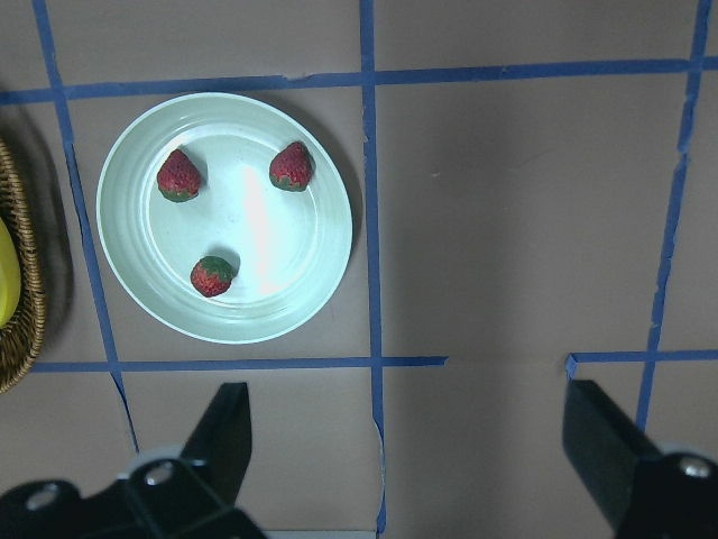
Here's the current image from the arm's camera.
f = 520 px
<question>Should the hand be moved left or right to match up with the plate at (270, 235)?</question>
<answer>Left</answer>
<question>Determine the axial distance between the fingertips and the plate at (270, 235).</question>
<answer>26.9 centimetres</answer>
